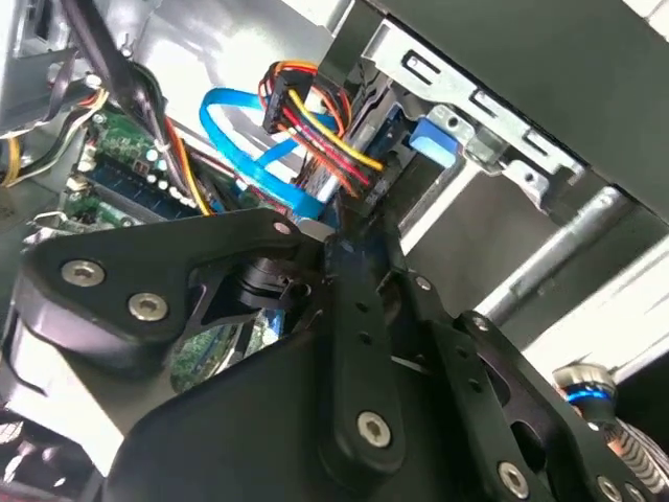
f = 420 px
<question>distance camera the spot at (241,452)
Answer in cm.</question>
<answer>Somewhere near 6.1cm.</answer>
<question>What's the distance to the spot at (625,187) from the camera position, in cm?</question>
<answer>The spot at (625,187) sits about 13.2cm away.</answer>
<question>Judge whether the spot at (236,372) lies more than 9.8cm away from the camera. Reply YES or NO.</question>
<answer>NO</answer>
